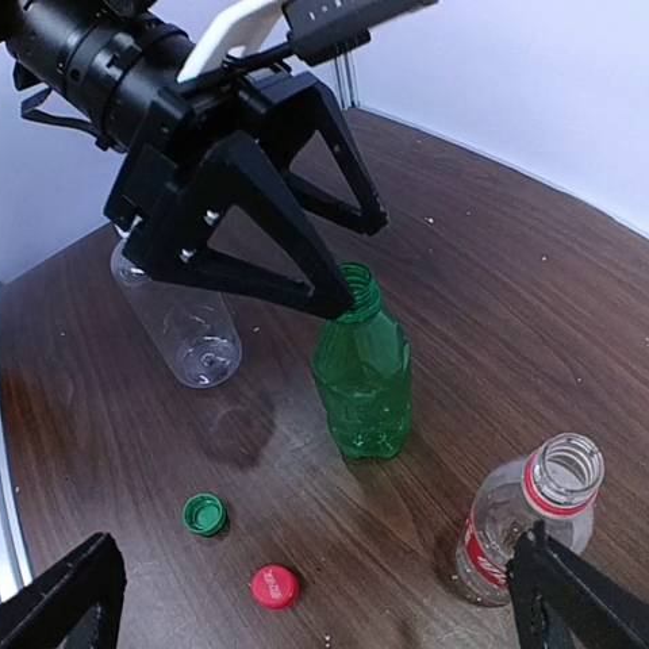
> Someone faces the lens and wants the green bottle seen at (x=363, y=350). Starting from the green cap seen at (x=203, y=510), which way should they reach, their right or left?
left
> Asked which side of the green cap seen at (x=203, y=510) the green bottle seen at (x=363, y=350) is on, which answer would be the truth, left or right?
right
